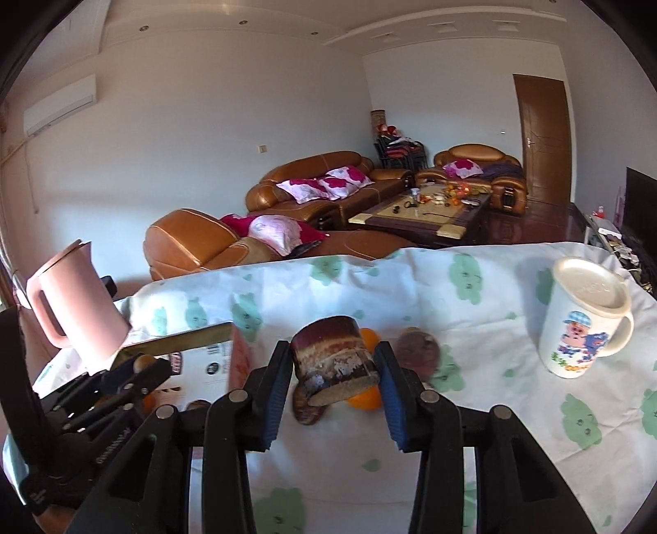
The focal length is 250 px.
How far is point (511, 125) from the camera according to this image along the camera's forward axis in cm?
251.8

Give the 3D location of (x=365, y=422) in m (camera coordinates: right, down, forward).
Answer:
(0.029, 0.121, 0.194)

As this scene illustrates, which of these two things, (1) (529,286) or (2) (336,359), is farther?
(1) (529,286)

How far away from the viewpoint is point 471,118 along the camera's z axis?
2.866 metres

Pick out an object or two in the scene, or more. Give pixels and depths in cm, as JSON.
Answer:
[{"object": "banded purple cane chunk", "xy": [335, 362], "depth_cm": 10.6}]

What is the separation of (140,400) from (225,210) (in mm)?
2653

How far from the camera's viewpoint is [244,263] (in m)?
1.071

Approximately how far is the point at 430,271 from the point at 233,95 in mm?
2994

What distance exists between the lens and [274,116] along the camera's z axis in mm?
2527

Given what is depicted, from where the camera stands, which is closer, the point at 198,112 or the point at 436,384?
the point at 436,384

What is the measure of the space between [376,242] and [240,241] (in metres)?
0.753

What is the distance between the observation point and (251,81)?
215.2cm

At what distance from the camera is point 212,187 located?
225.8 cm

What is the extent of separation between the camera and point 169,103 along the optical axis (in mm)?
1614

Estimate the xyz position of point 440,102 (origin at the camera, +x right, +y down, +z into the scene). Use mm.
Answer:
(1764, -2912, 3016)

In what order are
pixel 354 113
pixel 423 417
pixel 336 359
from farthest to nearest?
pixel 354 113, pixel 336 359, pixel 423 417

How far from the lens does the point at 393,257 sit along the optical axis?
12.35 inches

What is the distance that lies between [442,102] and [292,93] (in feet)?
7.757
